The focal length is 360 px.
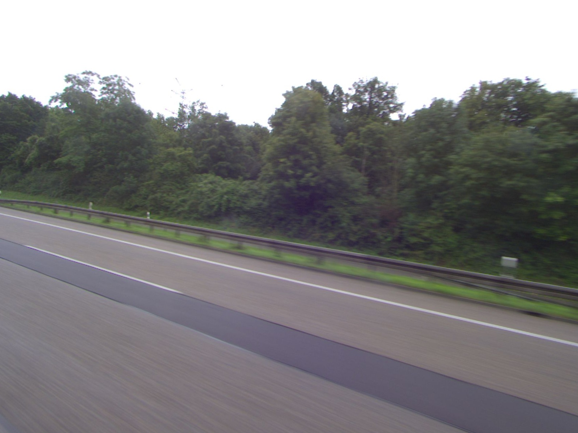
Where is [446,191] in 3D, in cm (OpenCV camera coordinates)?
(1374, -208, 3108)

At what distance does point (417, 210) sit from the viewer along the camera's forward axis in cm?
3043

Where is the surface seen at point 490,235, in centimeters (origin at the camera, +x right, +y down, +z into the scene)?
(1521, 135, 2679)

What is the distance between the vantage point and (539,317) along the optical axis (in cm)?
893

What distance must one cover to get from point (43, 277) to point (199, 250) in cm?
812

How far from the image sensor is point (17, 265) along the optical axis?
23.4ft

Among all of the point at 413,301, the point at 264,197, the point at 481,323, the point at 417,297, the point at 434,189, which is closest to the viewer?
the point at 481,323

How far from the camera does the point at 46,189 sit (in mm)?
47179

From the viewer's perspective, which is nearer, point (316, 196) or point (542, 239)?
point (542, 239)

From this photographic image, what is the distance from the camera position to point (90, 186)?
43620mm

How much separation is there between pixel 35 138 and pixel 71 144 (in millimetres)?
7906

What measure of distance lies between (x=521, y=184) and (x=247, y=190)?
23.8m

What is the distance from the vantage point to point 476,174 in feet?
82.8

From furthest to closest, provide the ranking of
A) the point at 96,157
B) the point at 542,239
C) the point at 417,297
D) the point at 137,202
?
the point at 96,157 > the point at 137,202 > the point at 542,239 > the point at 417,297

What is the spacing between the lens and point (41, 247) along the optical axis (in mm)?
9944

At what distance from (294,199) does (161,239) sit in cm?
1837

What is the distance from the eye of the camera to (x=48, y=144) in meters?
46.8

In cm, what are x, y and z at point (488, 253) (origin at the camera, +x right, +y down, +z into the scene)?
(1469, 260, 2609)

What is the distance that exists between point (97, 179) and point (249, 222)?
20.9 m

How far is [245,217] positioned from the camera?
35037mm

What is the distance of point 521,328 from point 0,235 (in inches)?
577

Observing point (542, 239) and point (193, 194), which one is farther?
point (193, 194)

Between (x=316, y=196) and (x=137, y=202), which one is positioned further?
(x=137, y=202)
